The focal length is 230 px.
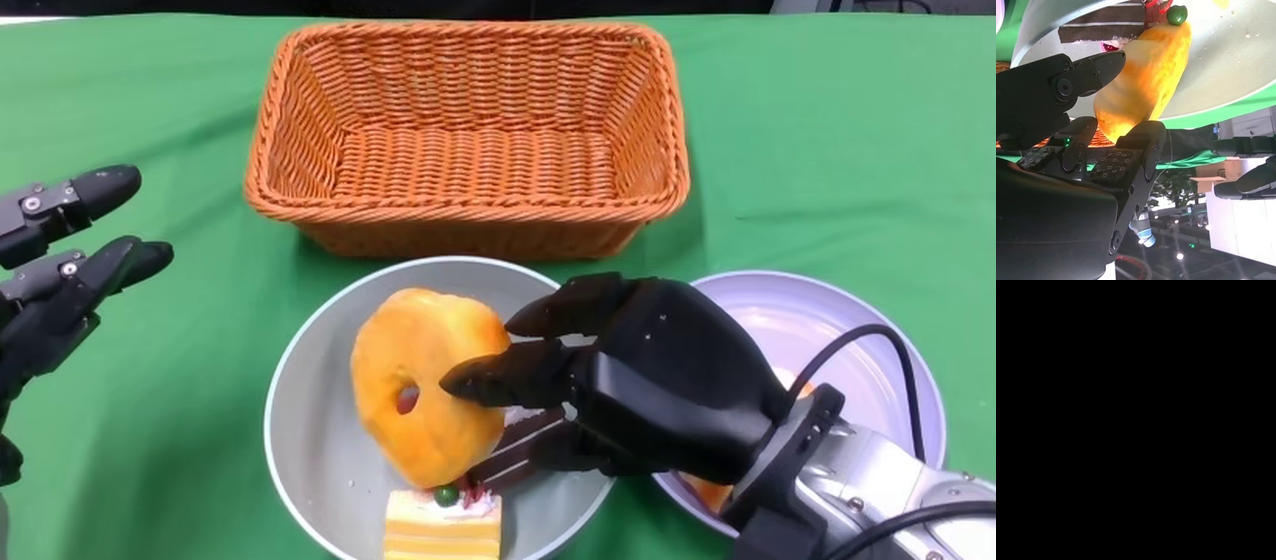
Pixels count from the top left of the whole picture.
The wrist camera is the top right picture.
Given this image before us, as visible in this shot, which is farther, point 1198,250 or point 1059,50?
point 1198,250

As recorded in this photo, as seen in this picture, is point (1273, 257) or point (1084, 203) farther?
point (1273, 257)

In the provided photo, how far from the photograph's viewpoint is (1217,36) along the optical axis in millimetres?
213

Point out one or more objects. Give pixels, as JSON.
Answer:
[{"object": "bread", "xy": [1147, 76]}]

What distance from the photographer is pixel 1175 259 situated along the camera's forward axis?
497.4cm

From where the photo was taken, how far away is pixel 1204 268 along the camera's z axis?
456.7cm

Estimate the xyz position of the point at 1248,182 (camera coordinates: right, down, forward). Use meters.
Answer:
(0.132, 0.051, 0.275)

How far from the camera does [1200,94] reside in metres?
0.254

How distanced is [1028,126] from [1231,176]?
2.418 m

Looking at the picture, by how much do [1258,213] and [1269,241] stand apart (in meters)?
0.256

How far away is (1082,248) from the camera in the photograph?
0.067m

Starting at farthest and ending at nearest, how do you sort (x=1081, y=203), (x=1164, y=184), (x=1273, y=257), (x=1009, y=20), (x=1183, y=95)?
(x=1164, y=184) → (x=1273, y=257) → (x=1183, y=95) → (x=1009, y=20) → (x=1081, y=203)

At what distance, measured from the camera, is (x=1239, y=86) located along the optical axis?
22.4cm

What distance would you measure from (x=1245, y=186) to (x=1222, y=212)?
8.453 ft

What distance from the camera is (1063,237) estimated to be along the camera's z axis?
0.061 m

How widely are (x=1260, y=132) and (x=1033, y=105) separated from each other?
7.206 feet

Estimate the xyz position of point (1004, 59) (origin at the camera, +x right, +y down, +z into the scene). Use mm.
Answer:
(-166, -103, 276)

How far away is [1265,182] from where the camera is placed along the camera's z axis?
0.867 ft
